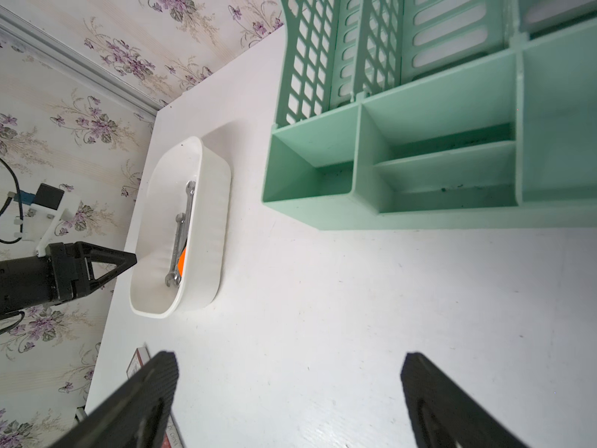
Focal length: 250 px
Question: What is the true 3D distance from the spot at (x=512, y=262) to the spot at (x=111, y=211)? A rough figure will do.
Answer: It's about 797 mm.

Question: When you look at this photo, can you tell me which of the two, the spot at (x=69, y=41) or the spot at (x=512, y=262), is positioned farther away from the camera that took it?
Answer: The spot at (x=69, y=41) sits farther back.

Question: Distance of the spot at (x=5, y=61) from the lens? A rough figure will do.
Answer: Approximately 491 mm.

Question: Camera distance of the spot at (x=159, y=199)? A rough figure will do.
Answer: It's 459 mm away.

Question: The spot at (x=170, y=260) — depth? A rough figure will do.
Answer: Around 443 mm.

Question: Tell me the distance from the camera to the spot at (x=111, y=211). A rough figure will do.
Answer: Roughly 640 mm from the viewpoint.

